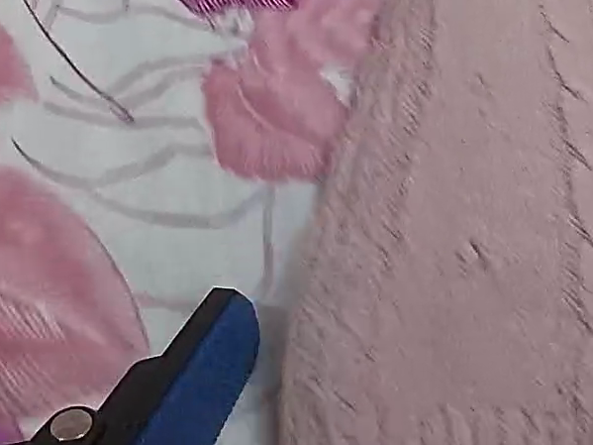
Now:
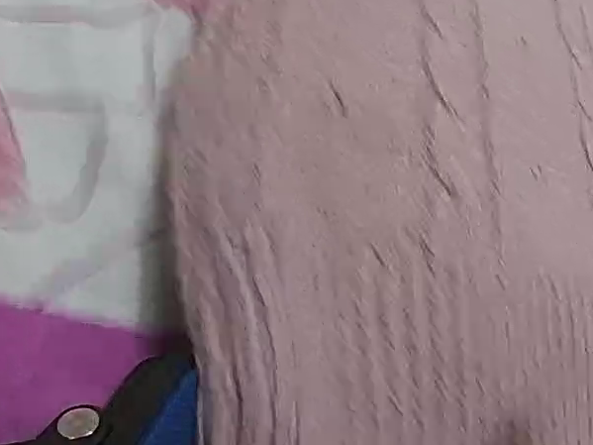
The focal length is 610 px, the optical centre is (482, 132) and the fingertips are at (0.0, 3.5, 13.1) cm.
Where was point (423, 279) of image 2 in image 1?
[572, 434]
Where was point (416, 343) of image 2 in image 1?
out of view
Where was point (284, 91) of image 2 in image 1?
[414, 257]
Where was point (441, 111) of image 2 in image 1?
[586, 247]
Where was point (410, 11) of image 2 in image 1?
[547, 140]
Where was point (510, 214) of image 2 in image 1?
out of view
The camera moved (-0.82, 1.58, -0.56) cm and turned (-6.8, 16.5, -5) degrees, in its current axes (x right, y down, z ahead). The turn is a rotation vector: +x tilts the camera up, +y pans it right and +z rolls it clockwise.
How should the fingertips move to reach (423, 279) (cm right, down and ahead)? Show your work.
Match in image 1: (572, 434)
Lens distortion: too large to triangulate
Depth ≈ 12.0 cm
Right of the camera = (x - centre x) × depth / focal length = (423 - 482) × 12.0 / 610 = -1.2 cm
Down from the camera = (y - centre y) × depth / focal length = (279 - 132) × 12.0 / 610 = 2.9 cm
Offset = (right, down, depth) - fingertips = (-1.2, 2.9, 12.0) - (0.0, 3.5, 13.1) = (-1.2, -0.6, -1.1) cm
Between the fingers? yes
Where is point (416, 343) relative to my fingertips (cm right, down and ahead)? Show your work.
Match in image 1: out of view, so can't triangulate
Depth ≈ 11.3 cm
Right of the camera ≈ -1.3 cm
Down from the camera ≈ 4.1 cm
Offset = (right, down, depth) - fingertips = (-1.3, 4.1, 11.3) - (0.0, 3.5, 13.1) = (-1.3, 0.6, -1.8) cm
Between the fingers? yes
